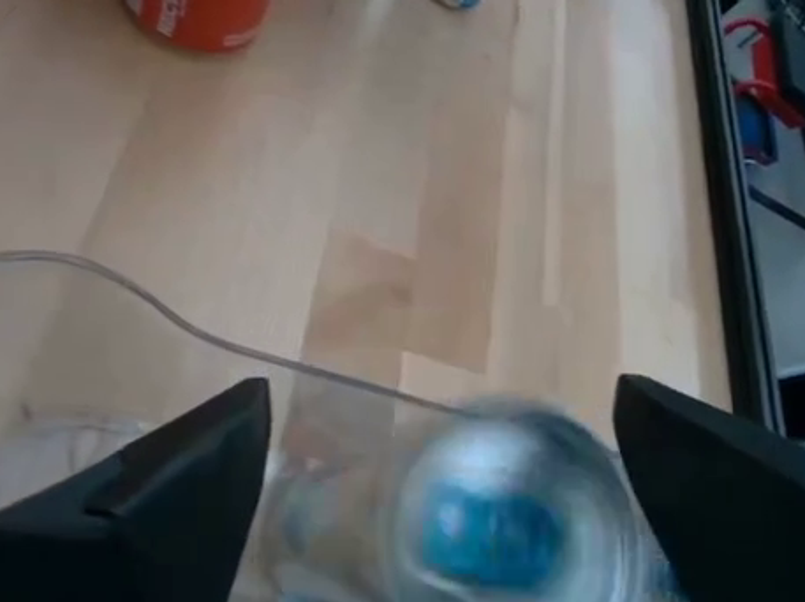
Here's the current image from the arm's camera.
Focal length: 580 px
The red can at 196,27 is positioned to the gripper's left.
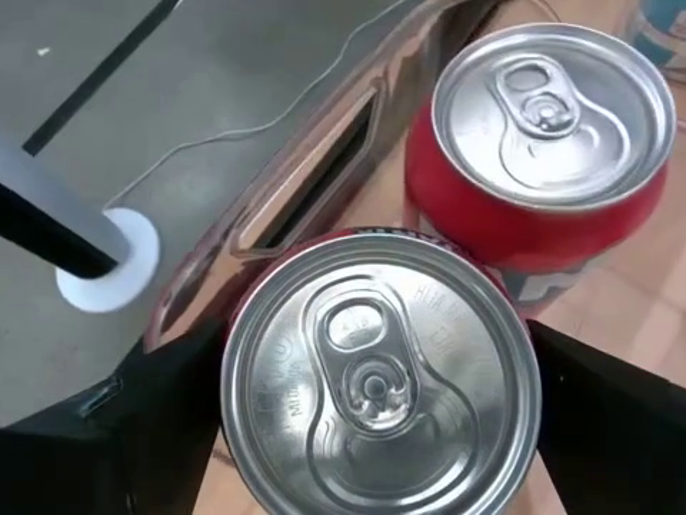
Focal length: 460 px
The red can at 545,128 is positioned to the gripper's right.
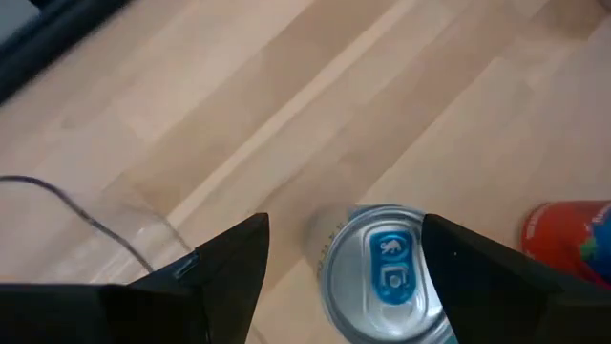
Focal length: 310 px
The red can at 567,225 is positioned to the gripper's right.
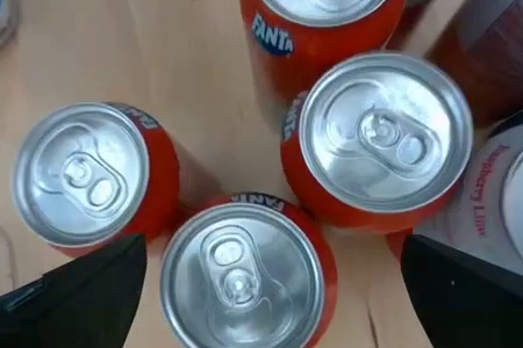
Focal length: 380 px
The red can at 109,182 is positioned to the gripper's left.
